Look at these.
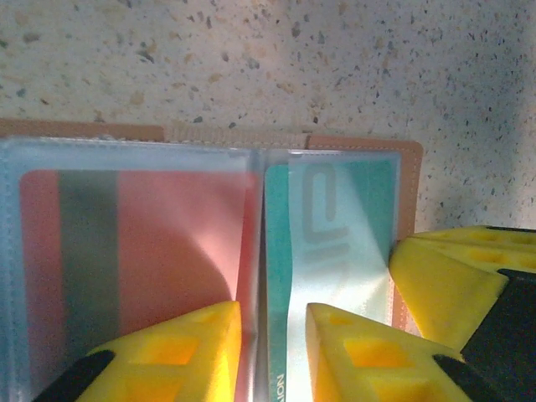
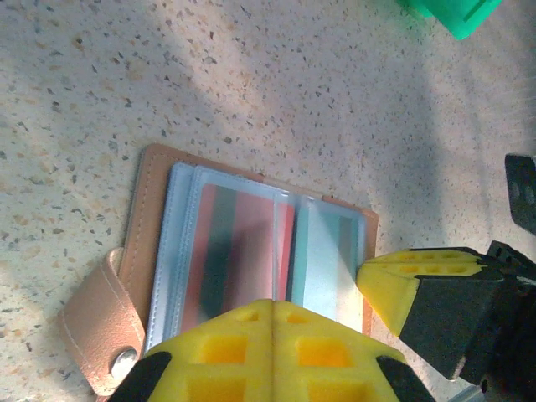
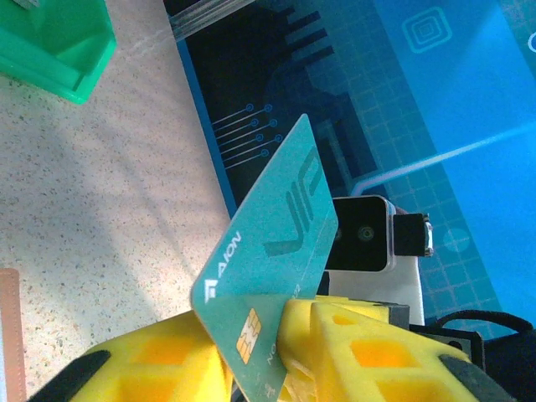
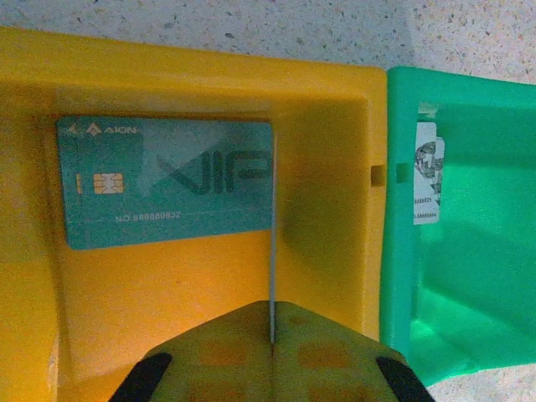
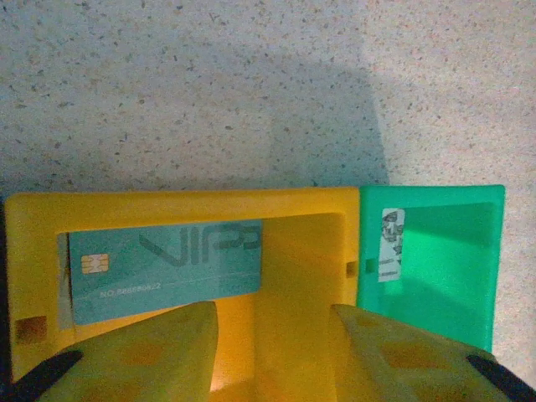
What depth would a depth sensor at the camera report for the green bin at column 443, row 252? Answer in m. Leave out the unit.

0.222

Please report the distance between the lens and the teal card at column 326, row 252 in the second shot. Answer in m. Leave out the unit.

0.179

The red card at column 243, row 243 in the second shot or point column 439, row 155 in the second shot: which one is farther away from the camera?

point column 439, row 155 in the second shot

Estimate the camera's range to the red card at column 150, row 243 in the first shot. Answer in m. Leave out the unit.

0.082

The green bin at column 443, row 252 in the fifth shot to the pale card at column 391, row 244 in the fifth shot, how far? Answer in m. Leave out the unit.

0.035

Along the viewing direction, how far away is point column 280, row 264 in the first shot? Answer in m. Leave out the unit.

0.101

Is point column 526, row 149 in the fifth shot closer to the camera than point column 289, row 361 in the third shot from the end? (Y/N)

N

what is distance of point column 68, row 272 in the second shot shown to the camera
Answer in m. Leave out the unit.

0.112

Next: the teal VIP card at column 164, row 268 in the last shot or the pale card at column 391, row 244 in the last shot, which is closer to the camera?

teal VIP card

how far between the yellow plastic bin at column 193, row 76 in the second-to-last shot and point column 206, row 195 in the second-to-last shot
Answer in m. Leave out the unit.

0.079

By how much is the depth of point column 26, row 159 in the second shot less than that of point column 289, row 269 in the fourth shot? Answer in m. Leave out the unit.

0.051

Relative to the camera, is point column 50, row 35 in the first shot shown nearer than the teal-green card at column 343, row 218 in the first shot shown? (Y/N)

Y

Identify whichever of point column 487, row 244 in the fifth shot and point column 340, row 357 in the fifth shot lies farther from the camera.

point column 487, row 244 in the fifth shot

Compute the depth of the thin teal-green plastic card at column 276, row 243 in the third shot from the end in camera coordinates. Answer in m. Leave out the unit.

0.096

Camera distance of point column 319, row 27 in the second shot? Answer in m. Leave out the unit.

0.194

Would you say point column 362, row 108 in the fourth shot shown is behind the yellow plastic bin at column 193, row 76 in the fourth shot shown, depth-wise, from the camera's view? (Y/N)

Y

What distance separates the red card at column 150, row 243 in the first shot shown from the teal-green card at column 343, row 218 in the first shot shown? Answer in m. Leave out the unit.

0.065

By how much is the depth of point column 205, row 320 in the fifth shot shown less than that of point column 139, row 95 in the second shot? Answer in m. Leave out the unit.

0.049

